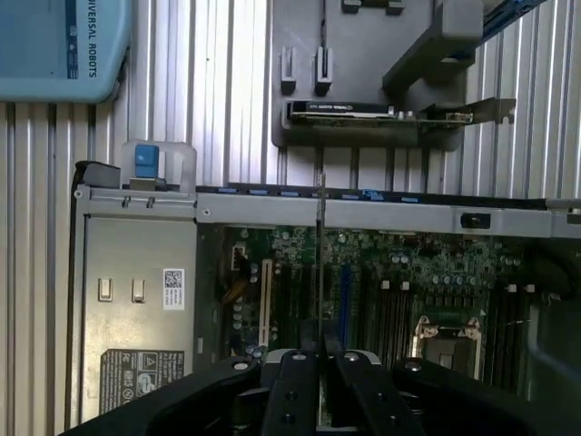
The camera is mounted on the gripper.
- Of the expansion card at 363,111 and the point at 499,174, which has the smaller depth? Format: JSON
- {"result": "expansion card at 363,111"}
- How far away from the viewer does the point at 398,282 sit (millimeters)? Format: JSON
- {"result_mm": 373}
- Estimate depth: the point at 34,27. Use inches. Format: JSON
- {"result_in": 13.0}
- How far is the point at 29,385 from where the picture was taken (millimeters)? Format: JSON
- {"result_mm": 370}
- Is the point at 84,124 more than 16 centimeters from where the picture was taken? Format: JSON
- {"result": true}
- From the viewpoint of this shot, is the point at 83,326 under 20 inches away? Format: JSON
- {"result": true}
